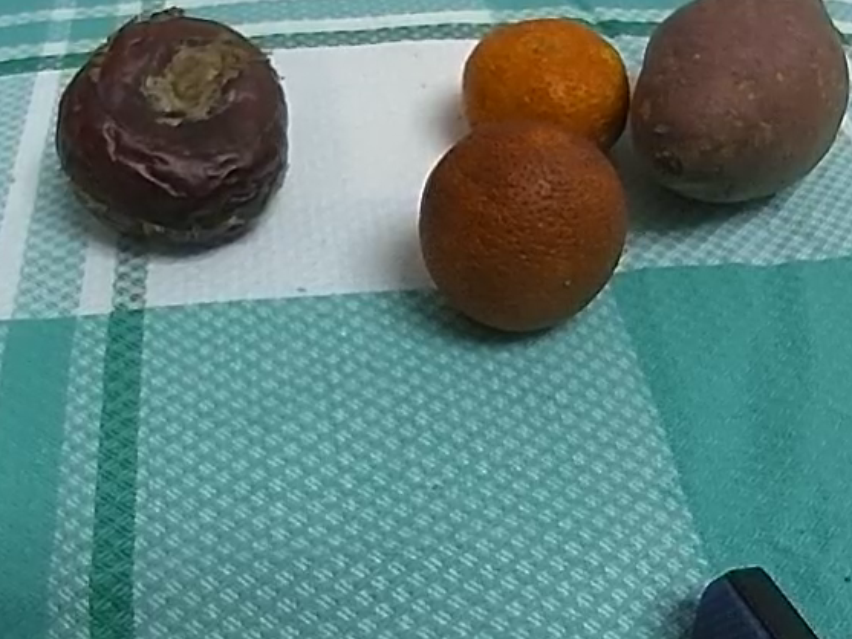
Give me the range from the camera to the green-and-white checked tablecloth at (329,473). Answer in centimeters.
12.8 cm

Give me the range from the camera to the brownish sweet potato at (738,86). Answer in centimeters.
14.0 cm

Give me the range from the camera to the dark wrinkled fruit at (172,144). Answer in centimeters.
15.0 cm

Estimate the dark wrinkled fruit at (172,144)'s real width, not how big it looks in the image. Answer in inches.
1.6 in

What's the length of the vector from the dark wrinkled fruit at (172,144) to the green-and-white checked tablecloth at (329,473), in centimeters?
5.9 cm

